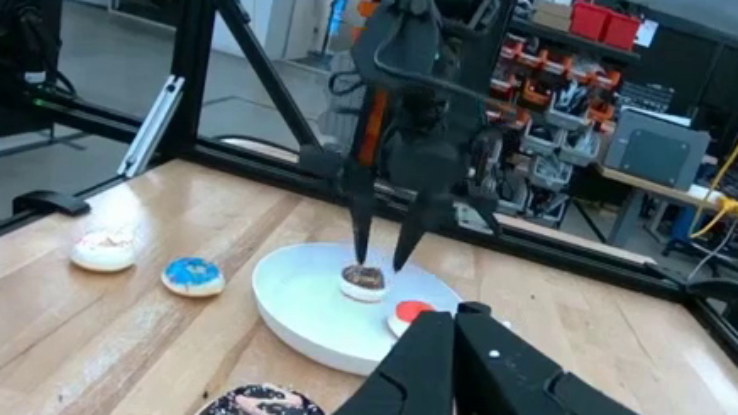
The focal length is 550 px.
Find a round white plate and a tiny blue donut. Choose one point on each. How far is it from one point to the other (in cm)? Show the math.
Round white plate: at (332, 327), depth ≈ 43.5 cm
Tiny blue donut: at (193, 278), depth ≈ 44.4 cm
Difference in the image plane ≈ 12.0 cm
Depth difference = 44.4 - 43.5 = 0.9 cm
Straight-line distance = √(difference in the image plane² + depth difference²) = √(12.0² + 0.9²) = 12.0 cm
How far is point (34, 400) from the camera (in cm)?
30.0
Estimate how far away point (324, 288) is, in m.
0.489
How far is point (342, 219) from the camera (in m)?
0.675
